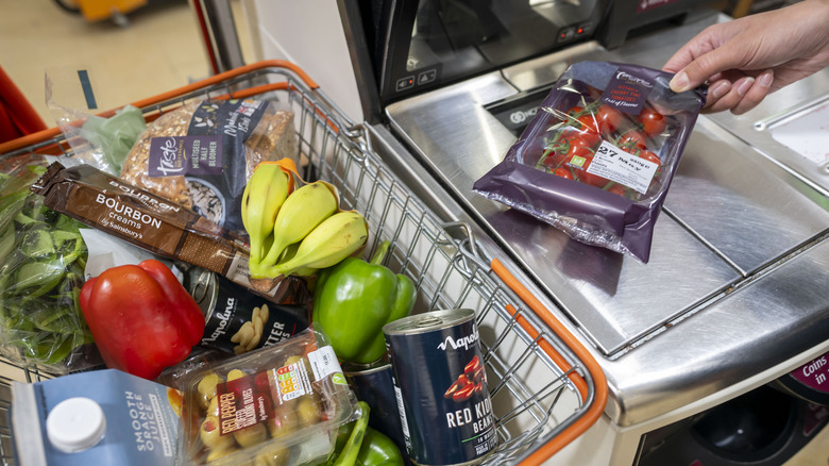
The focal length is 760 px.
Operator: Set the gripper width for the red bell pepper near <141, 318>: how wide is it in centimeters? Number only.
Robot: 8.3
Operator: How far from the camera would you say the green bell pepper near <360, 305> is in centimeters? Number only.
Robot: 61.2
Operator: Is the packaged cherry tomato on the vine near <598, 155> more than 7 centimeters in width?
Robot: Yes
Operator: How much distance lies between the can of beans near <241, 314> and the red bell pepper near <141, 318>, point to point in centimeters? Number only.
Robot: 7.6
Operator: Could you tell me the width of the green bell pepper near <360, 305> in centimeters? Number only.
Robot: 7.6
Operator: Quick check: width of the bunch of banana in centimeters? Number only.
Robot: 10.0
